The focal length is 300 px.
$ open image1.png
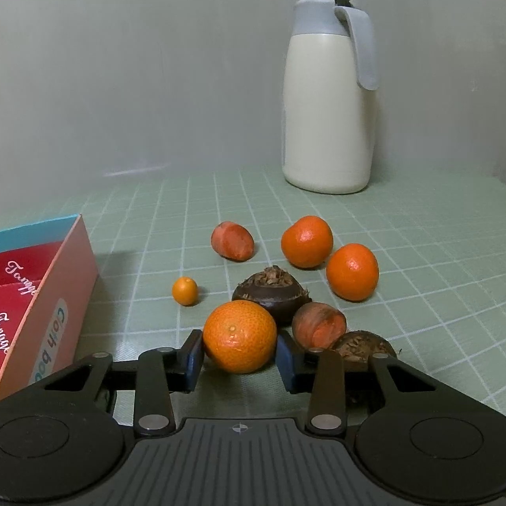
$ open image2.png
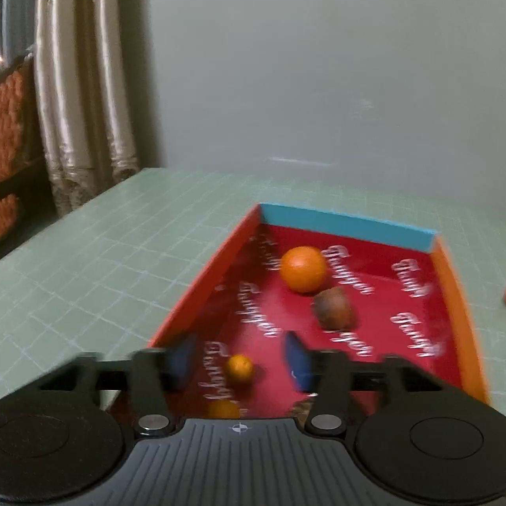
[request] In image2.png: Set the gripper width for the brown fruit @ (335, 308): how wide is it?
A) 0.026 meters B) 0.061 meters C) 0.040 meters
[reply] A
